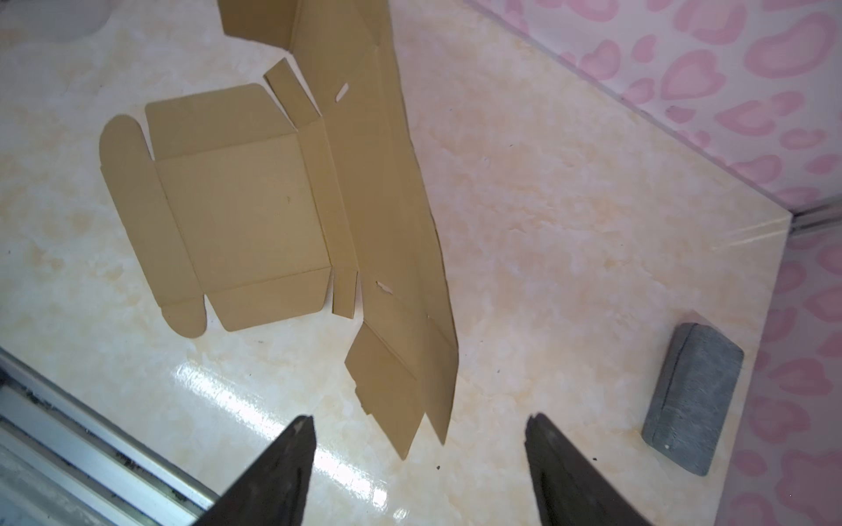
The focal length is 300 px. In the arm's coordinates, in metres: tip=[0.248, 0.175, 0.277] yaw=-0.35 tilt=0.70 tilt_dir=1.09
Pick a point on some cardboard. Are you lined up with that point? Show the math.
Cardboard: pixel (267, 203)
Where the gripper would land if lowered vertically: (391, 363)
Gap right in the image ≈ -0.136 m
Gap up in the image ≈ 0.160 m
Image right, in the arm's axes = (cos(yaw), sin(yaw)) = (cos(-0.35), sin(-0.35)) = (0.939, -0.343)
Image up, in the arm's axes = (-sin(yaw), cos(yaw)) = (0.343, 0.939)
Move = gap right × image right + gap up × image up = -0.136 × (0.939, -0.343) + 0.160 × (0.343, 0.939) = (-0.073, 0.197) m
Target = tip + move = (0.248, 0.175) + (-0.073, 0.197) = (0.175, 0.372) m
Distance to move = √((-0.073)² + 0.197²) = 0.210 m
Lined up (within 0.02 m)? 0.210 ≥ 0.02, so no
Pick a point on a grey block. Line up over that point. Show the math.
Grey block: pixel (697, 380)
Where the gripper would land if lowered vertically: (391, 363)
Gap right in the image ≈ 0.370 m
Gap up in the image ≈ -0.022 m
Image right, in the arm's axes = (cos(yaw), sin(yaw)) = (cos(-0.35), sin(-0.35)) = (0.939, -0.343)
Image up, in the arm's axes = (-sin(yaw), cos(yaw)) = (0.343, 0.939)
Move = gap right × image right + gap up × image up = 0.370 × (0.939, -0.343) + (-0.022) × (0.343, 0.939) = (0.340, -0.148) m
Target = tip + move = (0.248, 0.175) + (0.340, -0.148) = (0.588, 0.027) m
Distance to move = √(0.340² + (-0.148)²) = 0.371 m
Lined up before moving (within 0.02 m)? 0.371 ≥ 0.02, so no
